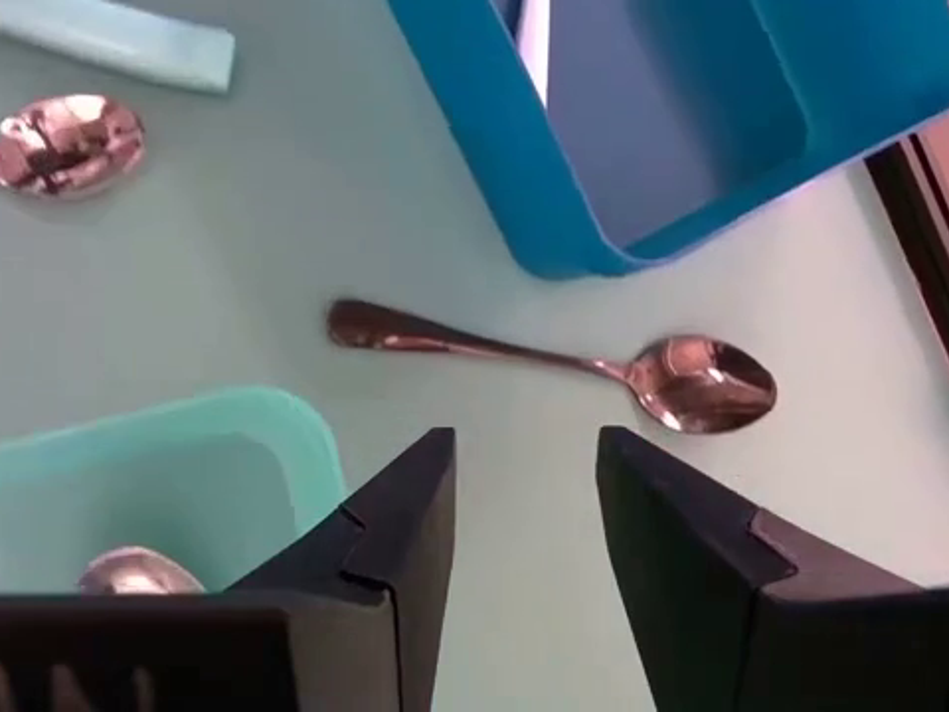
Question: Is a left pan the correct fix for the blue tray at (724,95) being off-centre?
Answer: no

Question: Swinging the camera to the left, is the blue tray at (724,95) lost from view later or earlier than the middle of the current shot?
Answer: earlier

